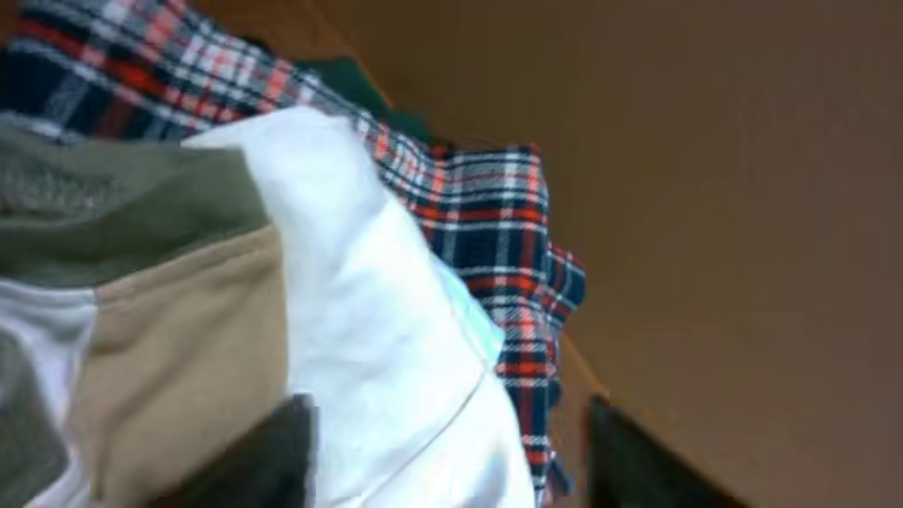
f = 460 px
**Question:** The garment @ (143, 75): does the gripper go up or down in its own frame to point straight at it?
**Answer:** up

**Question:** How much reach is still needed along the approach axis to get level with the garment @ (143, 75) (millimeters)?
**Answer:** about 89 mm

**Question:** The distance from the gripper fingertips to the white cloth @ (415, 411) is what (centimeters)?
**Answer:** about 2.0 cm

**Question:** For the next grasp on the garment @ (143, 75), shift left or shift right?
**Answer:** left

